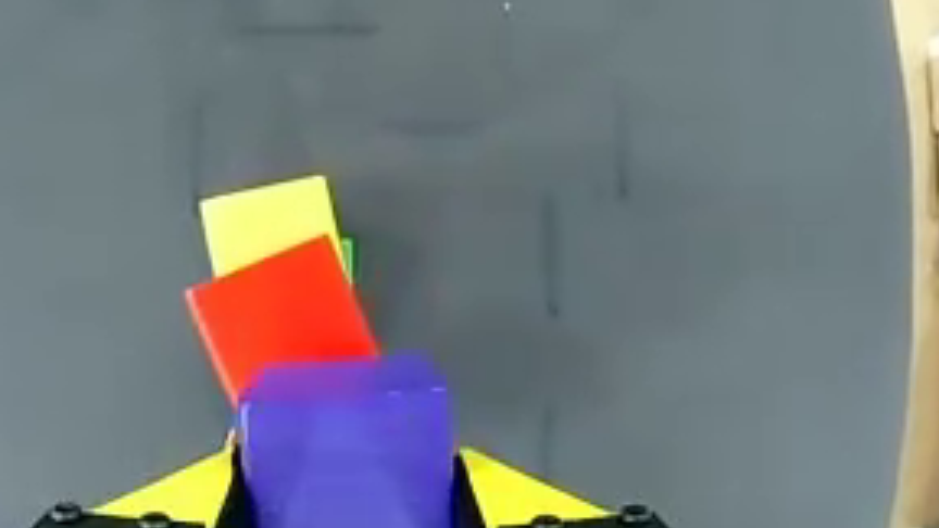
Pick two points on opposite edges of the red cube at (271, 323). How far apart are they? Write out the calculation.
Real size ≈ 3.0 cm
Edge pixels: (208, 348), (354, 292)
Size in the image = √((354 − 208)² + (348 − 292)²) = 156 px
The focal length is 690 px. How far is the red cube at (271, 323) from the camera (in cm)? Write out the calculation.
Depth = focal length × real size / size in the image = 690 × 3.0 / 156 = 13.3 cm
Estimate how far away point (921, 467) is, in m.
1.085
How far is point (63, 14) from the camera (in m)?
0.242
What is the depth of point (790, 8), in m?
0.277
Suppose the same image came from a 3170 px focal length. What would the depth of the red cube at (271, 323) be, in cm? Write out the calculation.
Depth = focal length × real size / size in the image = 3170 × 3.0 / 156 = 61.0 cm
